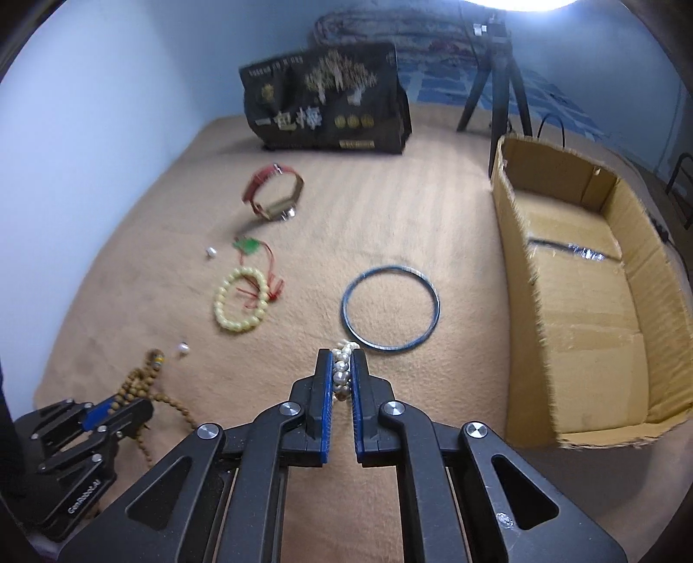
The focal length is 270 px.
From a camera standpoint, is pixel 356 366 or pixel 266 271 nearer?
pixel 356 366

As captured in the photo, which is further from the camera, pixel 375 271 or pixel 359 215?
pixel 359 215

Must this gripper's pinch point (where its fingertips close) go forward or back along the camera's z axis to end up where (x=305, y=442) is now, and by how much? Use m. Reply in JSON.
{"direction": "back", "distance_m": 0.061}

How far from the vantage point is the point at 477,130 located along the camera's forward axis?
1.060 feet

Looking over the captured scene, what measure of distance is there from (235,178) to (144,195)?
9.97 inches

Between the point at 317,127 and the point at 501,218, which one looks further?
the point at 317,127

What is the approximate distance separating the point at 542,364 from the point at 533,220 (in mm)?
175

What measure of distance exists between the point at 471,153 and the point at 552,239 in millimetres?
168

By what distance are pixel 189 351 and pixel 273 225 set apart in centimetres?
15.1

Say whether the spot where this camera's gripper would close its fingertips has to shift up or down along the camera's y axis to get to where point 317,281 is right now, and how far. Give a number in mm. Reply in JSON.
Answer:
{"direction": "up", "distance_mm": 42}

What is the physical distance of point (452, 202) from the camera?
241 mm

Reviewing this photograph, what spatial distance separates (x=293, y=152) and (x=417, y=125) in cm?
19.5

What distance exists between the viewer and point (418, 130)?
13.28 inches

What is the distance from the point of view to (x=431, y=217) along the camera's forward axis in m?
0.23

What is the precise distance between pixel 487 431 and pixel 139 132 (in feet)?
2.13

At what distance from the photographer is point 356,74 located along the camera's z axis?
240 millimetres

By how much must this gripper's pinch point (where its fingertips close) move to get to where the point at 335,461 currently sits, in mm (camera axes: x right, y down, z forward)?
(-5, 71, 11)

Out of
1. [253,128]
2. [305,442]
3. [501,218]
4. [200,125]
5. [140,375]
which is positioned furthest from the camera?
[200,125]

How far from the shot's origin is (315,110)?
0.974ft

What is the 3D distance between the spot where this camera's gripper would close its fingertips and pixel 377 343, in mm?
54

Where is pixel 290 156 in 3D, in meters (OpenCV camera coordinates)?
(-0.074, -0.191, 0.348)

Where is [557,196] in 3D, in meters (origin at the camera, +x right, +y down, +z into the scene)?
(0.241, -0.102, 0.212)

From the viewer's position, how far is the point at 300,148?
355 millimetres

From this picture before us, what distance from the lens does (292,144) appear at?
351 millimetres

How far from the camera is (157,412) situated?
0.574 feet

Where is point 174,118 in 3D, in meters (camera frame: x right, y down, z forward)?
(-0.375, -0.381, 0.421)

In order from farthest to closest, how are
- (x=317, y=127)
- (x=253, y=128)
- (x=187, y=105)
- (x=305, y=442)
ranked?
(x=187, y=105)
(x=253, y=128)
(x=317, y=127)
(x=305, y=442)
